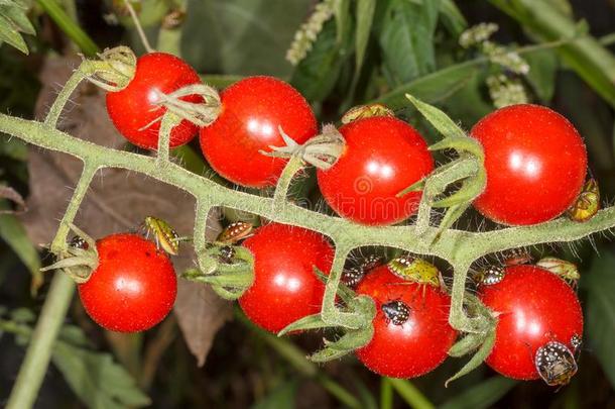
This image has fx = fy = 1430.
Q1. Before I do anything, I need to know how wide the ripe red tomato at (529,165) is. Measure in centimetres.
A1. Something like 2.3 cm.

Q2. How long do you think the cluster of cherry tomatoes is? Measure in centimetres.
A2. 9.9 cm.

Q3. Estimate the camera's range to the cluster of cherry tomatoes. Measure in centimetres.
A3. Maybe 28.0 cm.

